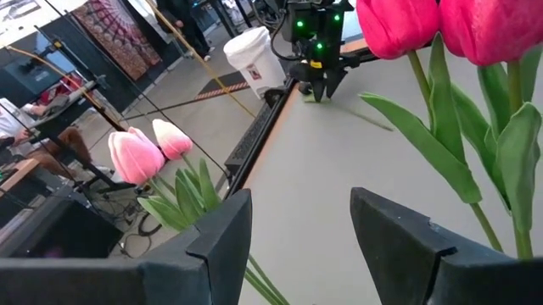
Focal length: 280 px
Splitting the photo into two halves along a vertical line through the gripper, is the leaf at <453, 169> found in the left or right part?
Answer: Right
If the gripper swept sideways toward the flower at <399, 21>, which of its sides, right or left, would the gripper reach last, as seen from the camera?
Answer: Right
